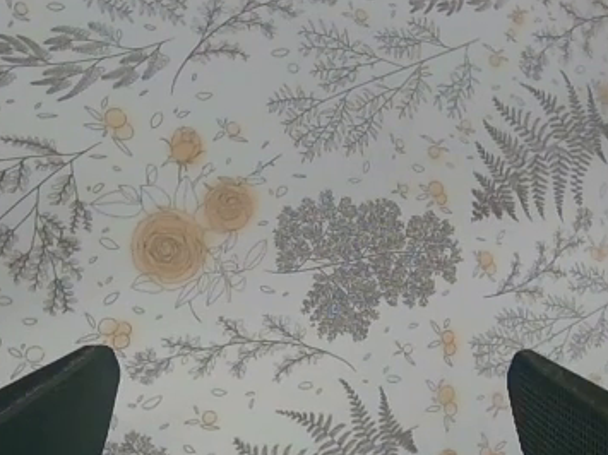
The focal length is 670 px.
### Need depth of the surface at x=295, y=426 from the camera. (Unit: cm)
From the look of it, the surface at x=295, y=426 is 37.2 centimeters from the camera.

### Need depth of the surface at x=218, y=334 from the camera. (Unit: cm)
From the look of it, the surface at x=218, y=334 is 36.0 centimeters from the camera.

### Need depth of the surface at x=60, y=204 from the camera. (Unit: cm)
From the look of it, the surface at x=60, y=204 is 33.5 centimeters from the camera.

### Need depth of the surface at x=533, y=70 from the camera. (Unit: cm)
From the look of it, the surface at x=533, y=70 is 48.6 centimeters from the camera.

